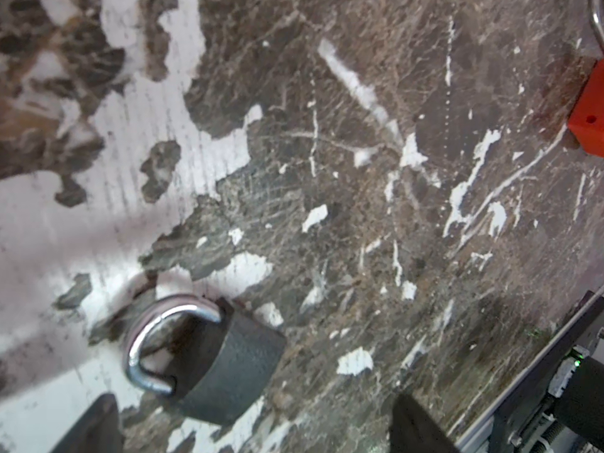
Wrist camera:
**Question:** Would the grey padlock be cut away before the middle if you cropped the photo bit by bit from its right side?
**Answer:** No

**Question:** To bring the grey padlock to the middle of the view, should the viewport pan right or left?
**Answer:** Left

